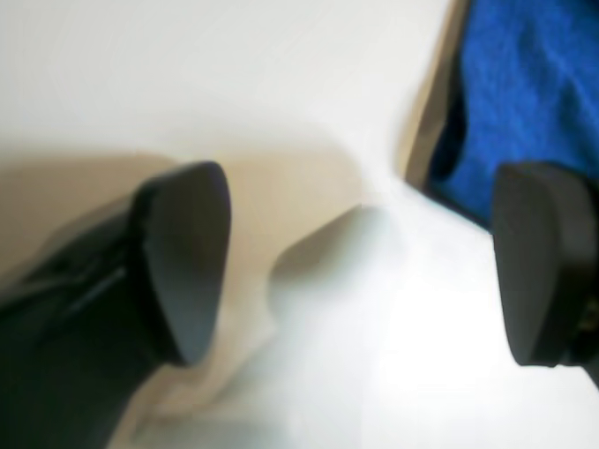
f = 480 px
The surface at (175, 355) and the surface at (477, 196): which one is nearer to the camera?
Answer: I'd say the surface at (175, 355).
Is the surface at (30, 301) farther from the camera than the surface at (272, 203), or is it the other way around?
Answer: It's the surface at (272, 203).
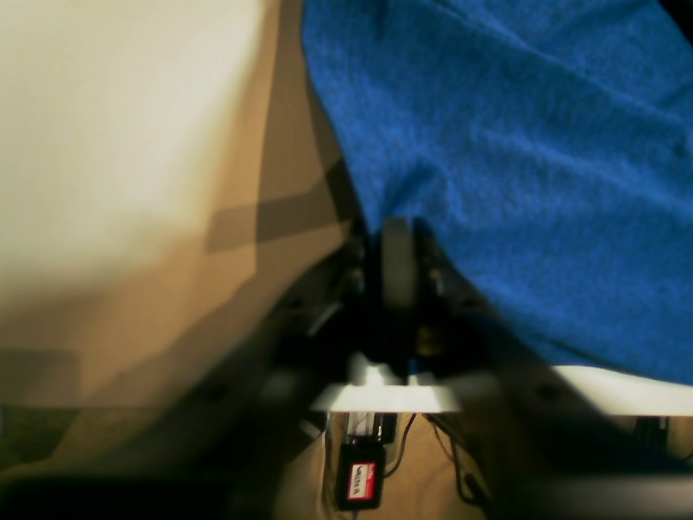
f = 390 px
Is the surface at (294, 264) farther from the camera than the surface at (203, 456), or is it the other way around?
Answer: It's the surface at (294, 264).
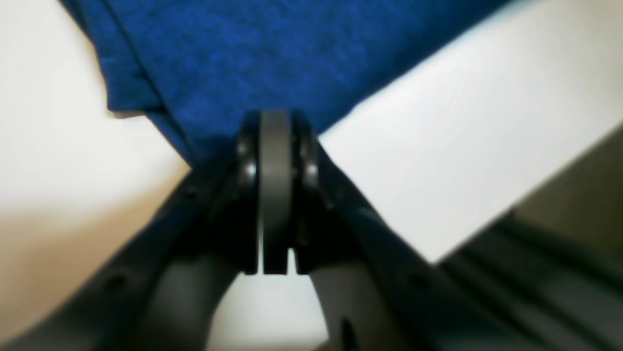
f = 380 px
Is the surface at (133, 28) farther from the camera than the surface at (410, 263), or is it the other way around?
Answer: It's the surface at (133, 28).
